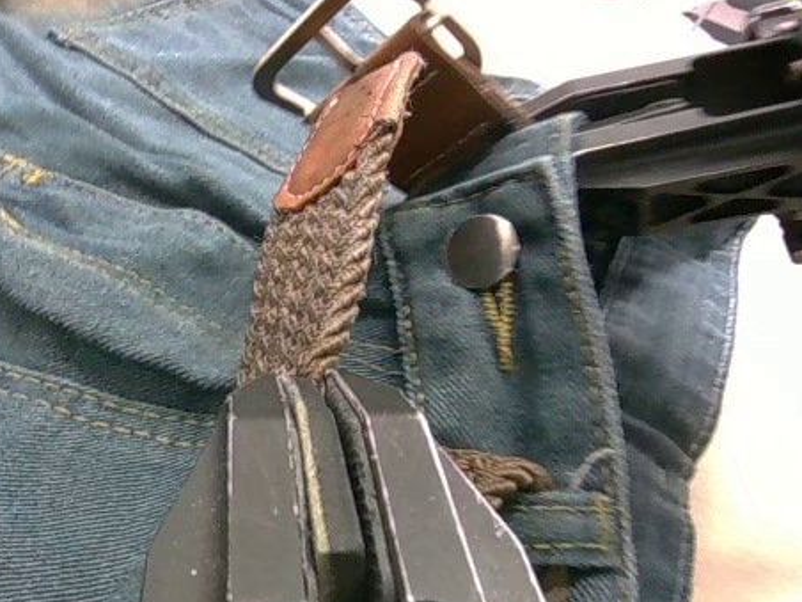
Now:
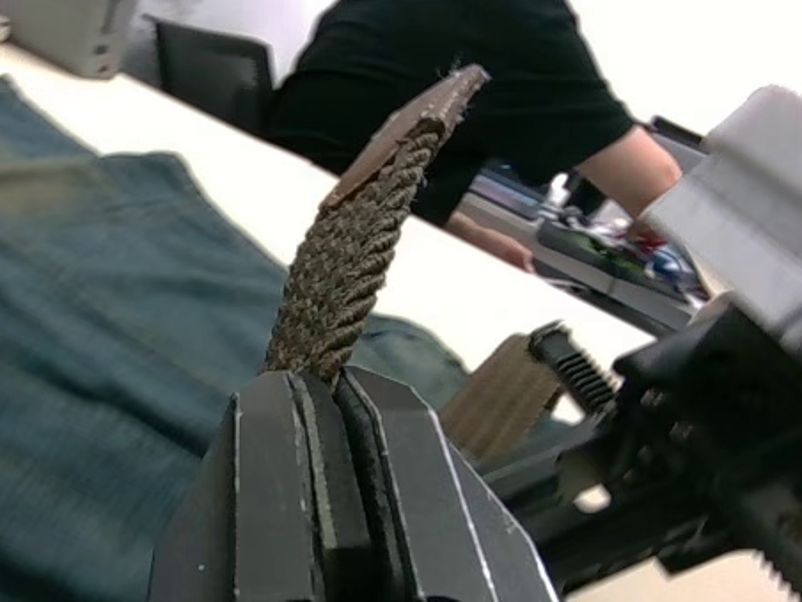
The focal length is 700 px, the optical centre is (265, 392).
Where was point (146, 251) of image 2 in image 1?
[226, 35]
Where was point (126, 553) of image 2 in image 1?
[223, 357]
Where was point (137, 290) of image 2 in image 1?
[219, 80]
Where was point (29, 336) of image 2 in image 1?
[108, 142]
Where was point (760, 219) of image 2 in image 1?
out of view
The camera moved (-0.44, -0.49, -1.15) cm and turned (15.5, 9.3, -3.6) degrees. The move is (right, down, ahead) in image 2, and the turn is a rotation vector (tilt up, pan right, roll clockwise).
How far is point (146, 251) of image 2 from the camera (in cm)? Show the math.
Match in image 1: (226, 35)
Lens distortion: small
Corrected for the turn = (226, 35) rotated by (-15.5, -9.3, 3.6) degrees = (134, 240)
Parallax in x = 134 - 146 = -12 px
Pixels from centre = 134 - 265 = -131 px
Depth = (focal length × move right - pixels from centre × move ahead) / parallax = (700 × (-0.44) - (-131) × (-1.15)) / (-12) = (-308 - 150.65) / (-12) = -458.65 / (-12) = 38.2 cm
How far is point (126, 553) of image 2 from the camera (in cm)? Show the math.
Match in image 1: (223, 357)
Lens distortion: small
Corrected for the turn = (223, 357) rotated by (-15.5, -9.3, 3.6) degrees = (100, 544)
Parallax in x = 100 - 126 = -26 px
Pixels from centre = 100 - 265 = -165 px
Depth = (focal length × move right - pixels from centre × move ahead) / parallax = (700 × (-0.44) - (-165) × (-1.15)) / (-26) = (-308 - 189.75) / (-26) = -497.75 / (-26) = 19.1 cm
